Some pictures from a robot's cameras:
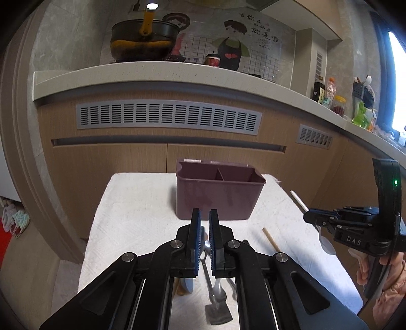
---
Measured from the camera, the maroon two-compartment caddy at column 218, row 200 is 31.5 centimeters away.
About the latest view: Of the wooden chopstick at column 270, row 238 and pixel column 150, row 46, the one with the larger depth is pixel column 150, row 46.
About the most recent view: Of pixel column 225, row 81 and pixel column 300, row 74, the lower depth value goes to pixel column 225, row 81.
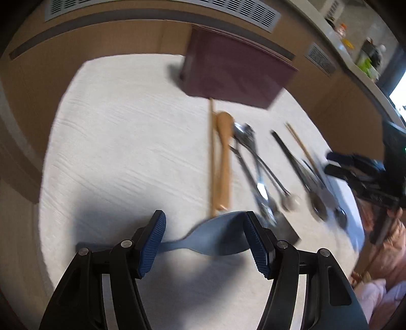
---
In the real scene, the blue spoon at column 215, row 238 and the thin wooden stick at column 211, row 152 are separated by 9.3 centimeters, point to point.
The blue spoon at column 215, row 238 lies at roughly 12.0 centimeters from the camera.
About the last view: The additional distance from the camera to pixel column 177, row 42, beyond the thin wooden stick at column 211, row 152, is 10.4 centimeters.
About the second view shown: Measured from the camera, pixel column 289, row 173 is 20.2 centimeters away.
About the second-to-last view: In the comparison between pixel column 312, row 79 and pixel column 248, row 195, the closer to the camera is pixel column 248, row 195.
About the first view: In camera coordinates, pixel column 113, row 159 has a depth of 43.9 centimeters.
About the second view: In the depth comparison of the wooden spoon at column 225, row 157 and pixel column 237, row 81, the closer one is the wooden spoon at column 225, row 157.
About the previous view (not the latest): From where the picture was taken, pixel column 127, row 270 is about 5.3 centimeters away.
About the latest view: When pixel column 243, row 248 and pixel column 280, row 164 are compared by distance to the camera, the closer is pixel column 243, row 248.
